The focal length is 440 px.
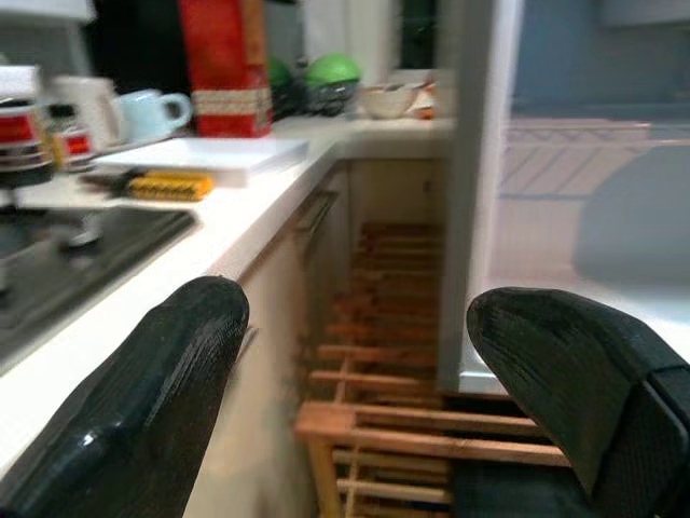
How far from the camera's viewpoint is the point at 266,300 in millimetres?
509

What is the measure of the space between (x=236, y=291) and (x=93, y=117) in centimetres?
68.9

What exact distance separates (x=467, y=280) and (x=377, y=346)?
173 millimetres

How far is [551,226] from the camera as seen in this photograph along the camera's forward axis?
0.52 meters

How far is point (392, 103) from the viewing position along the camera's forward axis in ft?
3.09

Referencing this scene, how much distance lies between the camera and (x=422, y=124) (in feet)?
2.91

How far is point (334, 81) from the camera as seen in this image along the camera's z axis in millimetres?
1021

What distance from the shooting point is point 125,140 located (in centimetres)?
69.1

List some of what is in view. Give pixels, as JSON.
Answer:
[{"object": "red carton", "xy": [226, 65]}]

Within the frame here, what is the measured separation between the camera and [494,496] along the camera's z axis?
0.47 meters

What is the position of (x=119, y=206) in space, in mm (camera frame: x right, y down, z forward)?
(-215, -48, 410)

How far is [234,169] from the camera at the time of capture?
489 mm

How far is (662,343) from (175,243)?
0.36m

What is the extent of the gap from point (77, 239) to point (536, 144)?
0.46 metres

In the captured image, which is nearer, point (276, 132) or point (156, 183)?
point (156, 183)

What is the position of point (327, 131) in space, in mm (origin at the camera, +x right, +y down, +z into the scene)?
(-41, -251, 868)

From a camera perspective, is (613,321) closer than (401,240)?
Yes

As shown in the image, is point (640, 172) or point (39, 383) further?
point (640, 172)
